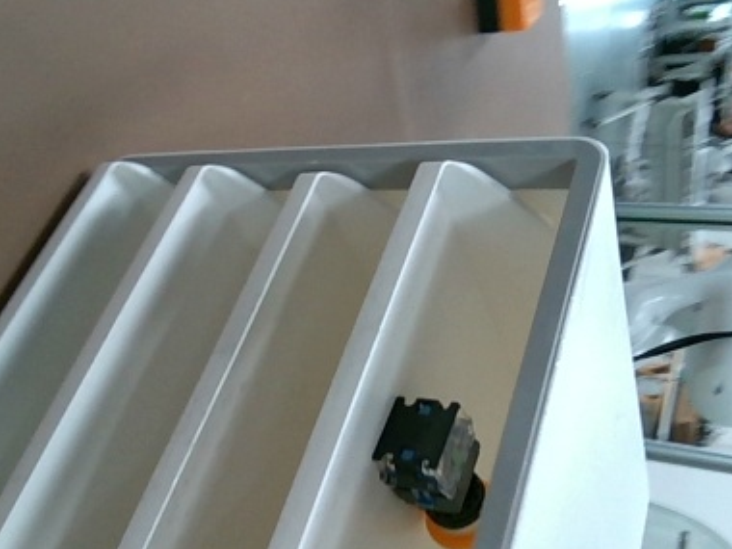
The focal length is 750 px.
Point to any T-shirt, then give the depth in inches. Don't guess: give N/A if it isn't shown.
N/A
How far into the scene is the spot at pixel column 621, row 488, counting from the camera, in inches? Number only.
15.9
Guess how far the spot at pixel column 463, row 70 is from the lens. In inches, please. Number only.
37.7
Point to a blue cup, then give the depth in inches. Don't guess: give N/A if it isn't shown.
N/A
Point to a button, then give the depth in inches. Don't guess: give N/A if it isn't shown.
column 432, row 467, 11.1 inches
